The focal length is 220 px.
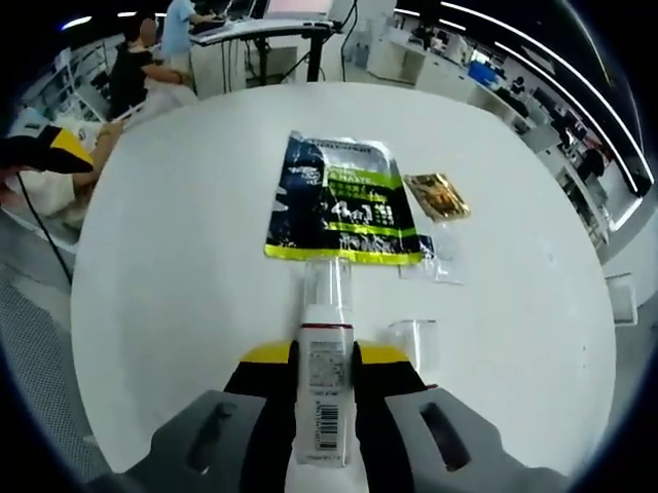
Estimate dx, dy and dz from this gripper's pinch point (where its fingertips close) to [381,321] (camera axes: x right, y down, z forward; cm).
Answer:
(2.7, -0.5, 1.1)

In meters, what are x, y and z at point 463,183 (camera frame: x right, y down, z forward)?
(0.180, -0.084, 0.234)

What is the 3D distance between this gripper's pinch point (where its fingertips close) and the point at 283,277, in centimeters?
5.6

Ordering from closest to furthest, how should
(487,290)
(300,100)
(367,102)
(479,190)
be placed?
(487,290) < (479,190) < (300,100) < (367,102)

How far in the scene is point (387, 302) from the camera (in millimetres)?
146

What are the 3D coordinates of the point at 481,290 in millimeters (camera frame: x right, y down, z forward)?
(143, 39, 159)

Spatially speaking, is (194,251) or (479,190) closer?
(194,251)

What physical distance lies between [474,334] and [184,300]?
8.87 inches

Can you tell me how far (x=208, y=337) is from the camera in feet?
0.389

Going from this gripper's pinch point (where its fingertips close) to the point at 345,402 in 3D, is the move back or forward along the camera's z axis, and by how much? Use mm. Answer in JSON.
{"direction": "back", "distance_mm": 40}

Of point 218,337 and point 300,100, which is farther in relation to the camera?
point 300,100

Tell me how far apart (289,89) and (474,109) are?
24.40 inches

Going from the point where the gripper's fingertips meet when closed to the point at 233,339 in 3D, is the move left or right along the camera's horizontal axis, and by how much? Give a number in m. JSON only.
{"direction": "left", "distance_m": 0.070}

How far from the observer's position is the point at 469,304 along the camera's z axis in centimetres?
15.1

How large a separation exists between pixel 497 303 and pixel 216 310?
237 millimetres

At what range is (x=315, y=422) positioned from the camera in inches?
3.22

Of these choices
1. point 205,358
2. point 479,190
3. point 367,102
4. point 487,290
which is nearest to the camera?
point 205,358

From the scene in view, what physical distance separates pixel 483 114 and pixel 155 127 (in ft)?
2.961

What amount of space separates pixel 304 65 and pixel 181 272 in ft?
6.070

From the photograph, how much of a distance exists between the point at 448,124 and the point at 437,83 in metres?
2.340

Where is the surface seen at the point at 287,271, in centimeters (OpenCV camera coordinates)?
(-2.6, 1.7, 14.9)

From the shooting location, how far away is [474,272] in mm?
168

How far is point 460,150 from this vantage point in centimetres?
28.3

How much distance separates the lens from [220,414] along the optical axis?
4.9cm

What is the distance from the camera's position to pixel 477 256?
17.8cm

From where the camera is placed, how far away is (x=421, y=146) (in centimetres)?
26.0

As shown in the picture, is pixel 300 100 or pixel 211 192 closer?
pixel 211 192
